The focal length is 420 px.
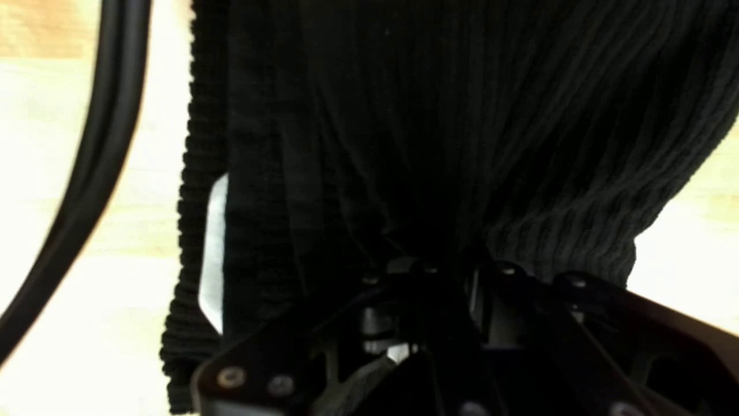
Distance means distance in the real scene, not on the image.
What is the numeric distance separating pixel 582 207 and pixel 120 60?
0.587ft

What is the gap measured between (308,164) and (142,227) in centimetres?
8.0

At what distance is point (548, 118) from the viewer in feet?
0.518

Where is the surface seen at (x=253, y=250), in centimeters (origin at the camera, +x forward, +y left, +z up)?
(15.6, 4.4, -1.5)

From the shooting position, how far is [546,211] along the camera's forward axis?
16.0cm

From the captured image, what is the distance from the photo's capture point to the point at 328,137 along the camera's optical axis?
0.150 m

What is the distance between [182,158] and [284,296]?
0.222ft

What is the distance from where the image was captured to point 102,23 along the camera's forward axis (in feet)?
0.470

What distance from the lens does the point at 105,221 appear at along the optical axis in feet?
0.567

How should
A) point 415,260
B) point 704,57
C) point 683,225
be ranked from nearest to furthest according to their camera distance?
point 415,260 < point 704,57 < point 683,225

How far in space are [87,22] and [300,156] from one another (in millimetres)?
84

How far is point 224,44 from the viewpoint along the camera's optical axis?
0.485 feet

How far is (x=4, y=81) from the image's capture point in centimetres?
14.9

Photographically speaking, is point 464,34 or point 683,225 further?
point 683,225

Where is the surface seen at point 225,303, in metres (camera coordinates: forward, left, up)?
(0.159, 0.055, -0.035)

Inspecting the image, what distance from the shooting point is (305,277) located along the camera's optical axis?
15.6 centimetres

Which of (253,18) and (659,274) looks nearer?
(253,18)
